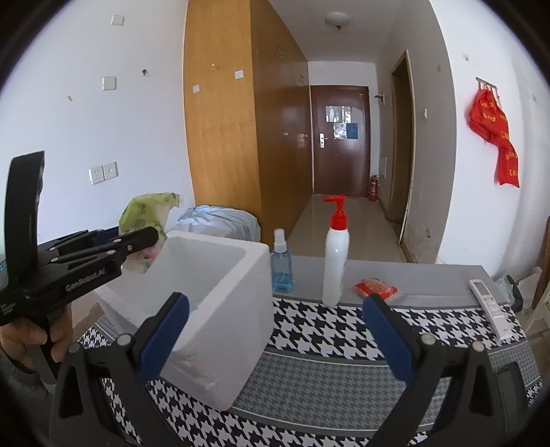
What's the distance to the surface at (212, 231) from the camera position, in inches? Approximately 50.3 inches.
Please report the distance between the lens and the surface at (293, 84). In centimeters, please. Approximately 200.3 centimeters.
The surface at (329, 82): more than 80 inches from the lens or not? Yes.
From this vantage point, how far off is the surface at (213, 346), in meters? Approximately 0.161 meters.
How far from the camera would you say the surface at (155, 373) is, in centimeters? Approximately 6.0 centimeters.
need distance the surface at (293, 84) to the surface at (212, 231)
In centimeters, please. Approximately 196.4 centimeters.
